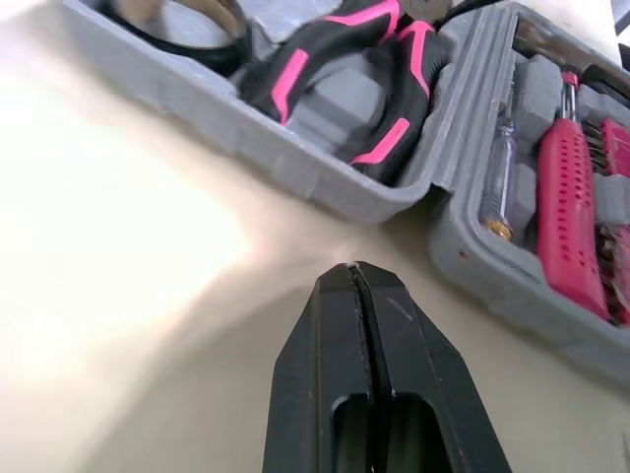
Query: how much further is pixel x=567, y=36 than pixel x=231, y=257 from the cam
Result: Approx. 10.5 cm
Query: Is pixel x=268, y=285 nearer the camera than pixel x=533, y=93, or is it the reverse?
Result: Pixel x=268, y=285
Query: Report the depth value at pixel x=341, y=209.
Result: Approx. 10.7 cm
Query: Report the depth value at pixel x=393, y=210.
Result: Approx. 10.3 cm
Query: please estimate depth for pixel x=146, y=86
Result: Approx. 10.2 cm
